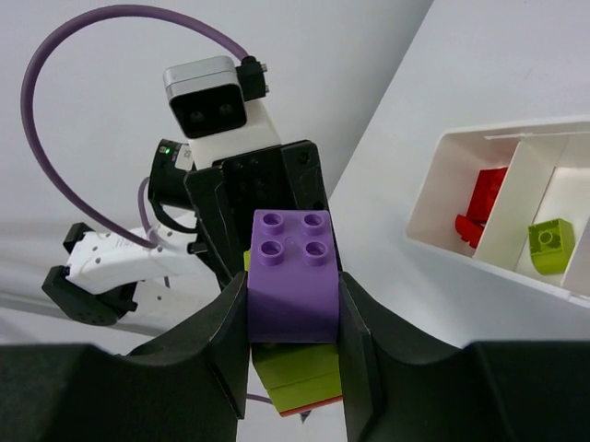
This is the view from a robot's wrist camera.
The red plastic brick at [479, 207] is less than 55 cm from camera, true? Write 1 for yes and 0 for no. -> 1
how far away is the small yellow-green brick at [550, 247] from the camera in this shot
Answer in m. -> The depth is 0.341 m.
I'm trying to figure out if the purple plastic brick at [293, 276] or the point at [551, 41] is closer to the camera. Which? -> The purple plastic brick at [293, 276].
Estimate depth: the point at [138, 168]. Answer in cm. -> It's about 80.9 cm away.
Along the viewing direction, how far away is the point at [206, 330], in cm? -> Somewhere near 8.5 cm.
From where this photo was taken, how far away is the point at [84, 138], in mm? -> Roughly 762 mm.
